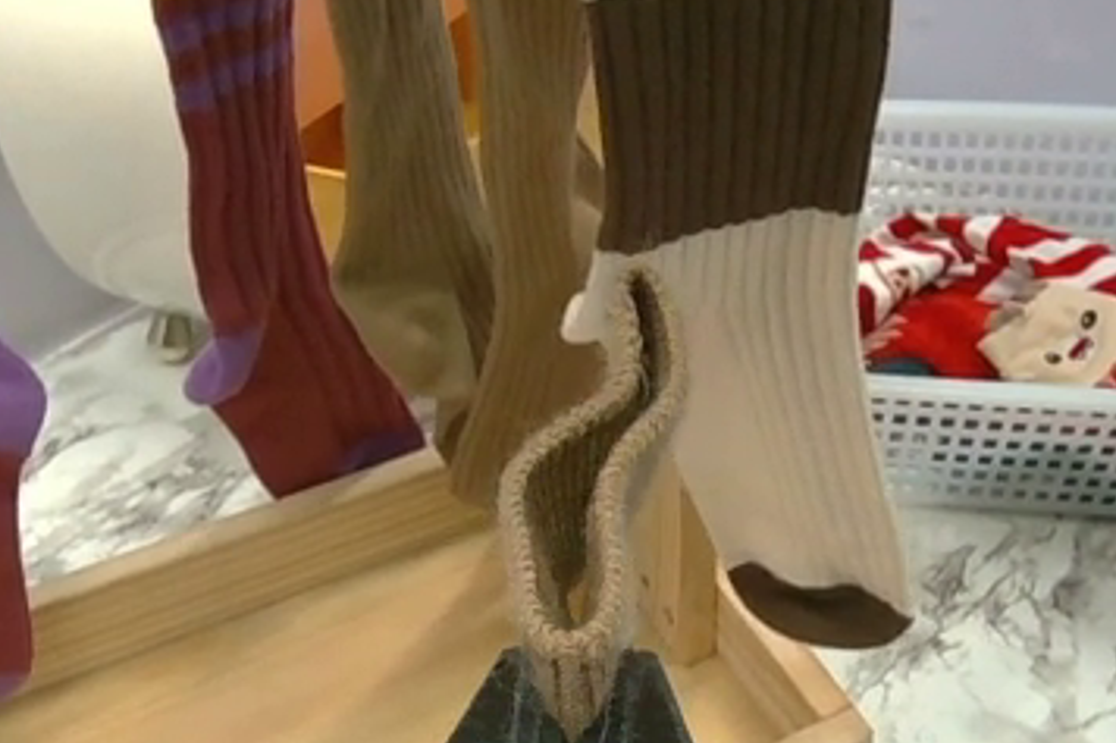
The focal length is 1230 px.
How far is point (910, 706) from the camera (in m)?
0.531
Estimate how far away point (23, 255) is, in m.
0.700
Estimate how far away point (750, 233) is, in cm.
21.1
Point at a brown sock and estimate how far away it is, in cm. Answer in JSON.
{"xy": [415, 280], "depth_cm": 42.4}
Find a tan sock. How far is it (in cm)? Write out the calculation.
Location: (575, 484)
Edges: (502, 477), (636, 507)
Size in pixels = √((636 − 502)² + (507 − 477)²) = 137 px
Real size ≈ 1.4 cm
Distance = focal length × real size ÷ size in pixels = 1230 × 1.4 ÷ 137 = 12.6 cm
